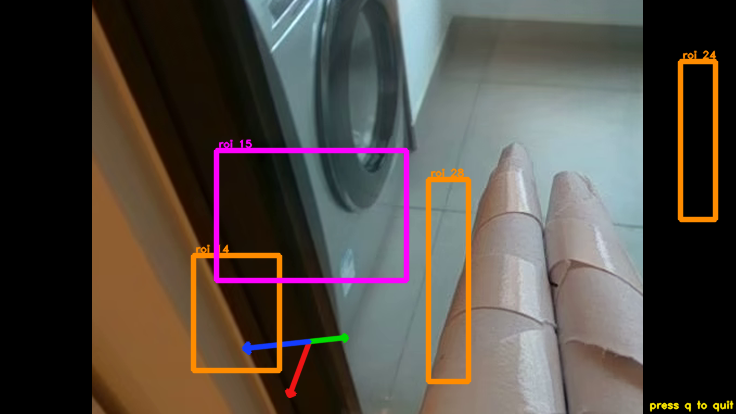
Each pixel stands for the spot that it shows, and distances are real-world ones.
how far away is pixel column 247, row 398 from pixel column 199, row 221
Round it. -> 35 centimeters.
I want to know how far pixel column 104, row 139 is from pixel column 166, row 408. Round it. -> 48 centimeters.
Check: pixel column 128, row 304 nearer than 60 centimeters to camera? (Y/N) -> N.
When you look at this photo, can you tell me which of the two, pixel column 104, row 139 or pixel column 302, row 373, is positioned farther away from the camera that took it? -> Pixel column 302, row 373.
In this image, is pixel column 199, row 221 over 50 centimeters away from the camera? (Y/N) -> Y.
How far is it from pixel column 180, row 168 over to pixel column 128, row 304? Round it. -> 17 centimeters.
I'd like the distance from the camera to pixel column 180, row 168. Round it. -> 74 centimeters.
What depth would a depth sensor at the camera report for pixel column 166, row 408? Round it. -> 99 centimeters.
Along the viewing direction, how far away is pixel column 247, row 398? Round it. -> 103 centimeters.
